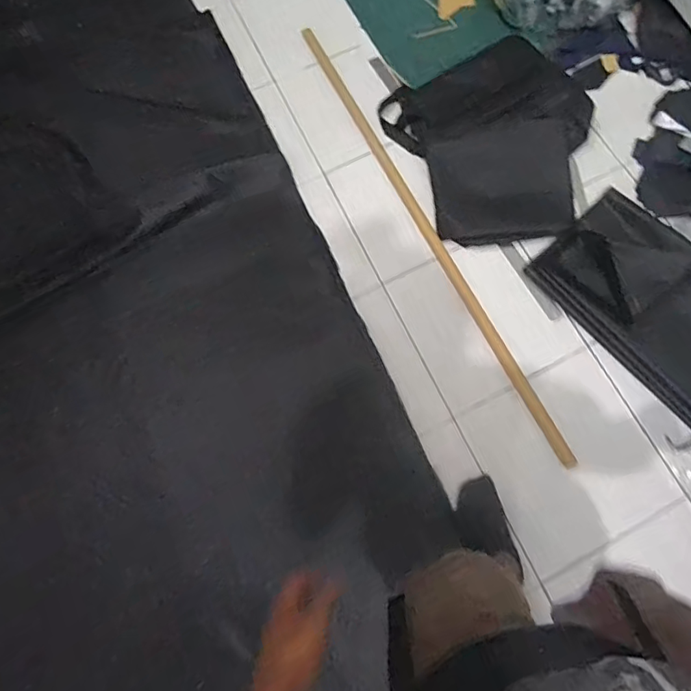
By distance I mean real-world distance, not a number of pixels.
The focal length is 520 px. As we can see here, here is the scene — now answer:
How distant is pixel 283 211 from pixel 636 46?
1229 mm

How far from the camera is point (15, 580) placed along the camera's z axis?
1.59 metres

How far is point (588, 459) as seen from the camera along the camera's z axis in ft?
4.13

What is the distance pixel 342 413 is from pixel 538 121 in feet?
3.29

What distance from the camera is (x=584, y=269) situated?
4.409 ft

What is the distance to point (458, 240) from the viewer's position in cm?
141.2

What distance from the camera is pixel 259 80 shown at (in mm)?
1603

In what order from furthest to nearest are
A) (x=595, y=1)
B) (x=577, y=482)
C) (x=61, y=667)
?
(x=61, y=667), (x=595, y=1), (x=577, y=482)

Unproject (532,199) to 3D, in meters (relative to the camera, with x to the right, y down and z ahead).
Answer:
(0.538, -0.418, 1.392)

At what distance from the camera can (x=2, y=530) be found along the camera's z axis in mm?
1711

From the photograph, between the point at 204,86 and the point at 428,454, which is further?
the point at 204,86

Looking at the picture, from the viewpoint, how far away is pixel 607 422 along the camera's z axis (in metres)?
1.27

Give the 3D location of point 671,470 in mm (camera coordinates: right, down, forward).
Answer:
(776, 289, 1232)

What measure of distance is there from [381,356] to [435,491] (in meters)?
0.35

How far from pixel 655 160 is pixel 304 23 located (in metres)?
1.21

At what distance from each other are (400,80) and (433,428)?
3.456ft

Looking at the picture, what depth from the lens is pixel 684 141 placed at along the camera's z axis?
136.1 centimetres

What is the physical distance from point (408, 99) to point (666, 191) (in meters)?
0.81

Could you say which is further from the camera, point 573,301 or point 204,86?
point 204,86

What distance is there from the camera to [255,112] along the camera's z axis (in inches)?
62.23

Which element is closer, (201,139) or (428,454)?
(428,454)

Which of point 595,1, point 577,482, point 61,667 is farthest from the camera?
point 61,667

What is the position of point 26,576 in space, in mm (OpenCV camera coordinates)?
(-847, 599, 1599)
